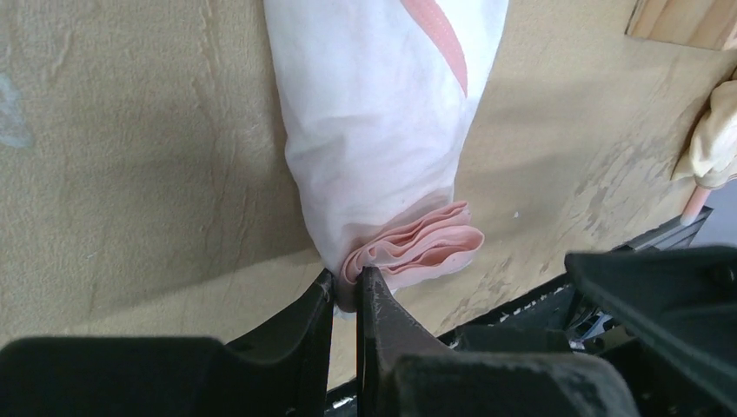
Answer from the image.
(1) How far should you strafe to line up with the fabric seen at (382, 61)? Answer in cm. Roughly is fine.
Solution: right: 1
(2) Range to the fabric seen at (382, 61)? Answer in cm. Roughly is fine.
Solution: 12
